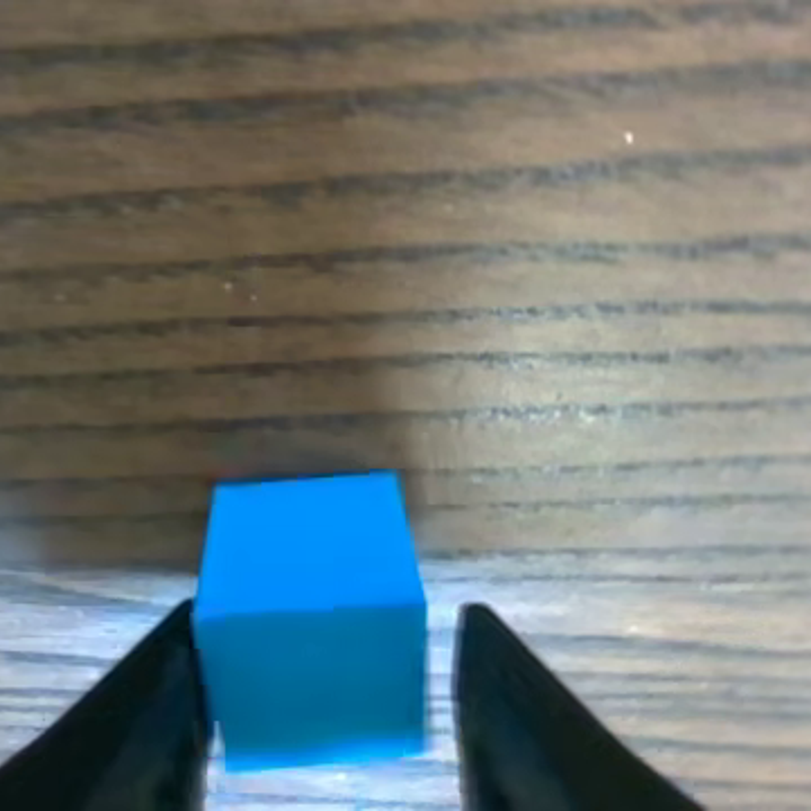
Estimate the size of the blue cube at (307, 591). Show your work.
Physical size ≈ 3.5 cm
Opposite edges: (298, 480), (321, 761)
Size in the image = √((321 - 298)² + (761 - 480)²) = 282 px
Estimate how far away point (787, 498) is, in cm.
10.9
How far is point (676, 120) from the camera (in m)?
0.086
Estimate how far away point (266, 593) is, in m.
0.079
